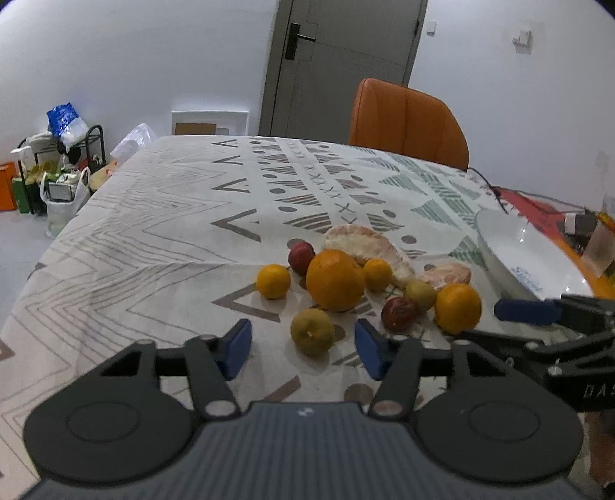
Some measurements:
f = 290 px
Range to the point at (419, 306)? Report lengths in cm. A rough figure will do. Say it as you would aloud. twenty centimetres
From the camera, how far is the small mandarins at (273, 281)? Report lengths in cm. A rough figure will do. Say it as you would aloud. nineteen centimetres
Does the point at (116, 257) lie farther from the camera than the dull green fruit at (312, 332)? yep
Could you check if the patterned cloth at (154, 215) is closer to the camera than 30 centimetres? yep
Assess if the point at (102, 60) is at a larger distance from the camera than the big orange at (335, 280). yep
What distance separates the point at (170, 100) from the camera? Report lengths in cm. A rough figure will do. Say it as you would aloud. one hundred thirty-three centimetres
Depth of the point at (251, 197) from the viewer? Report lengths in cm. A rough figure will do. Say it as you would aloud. twenty-nine centimetres
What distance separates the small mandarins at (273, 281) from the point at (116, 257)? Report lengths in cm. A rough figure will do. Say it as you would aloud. thirteen centimetres
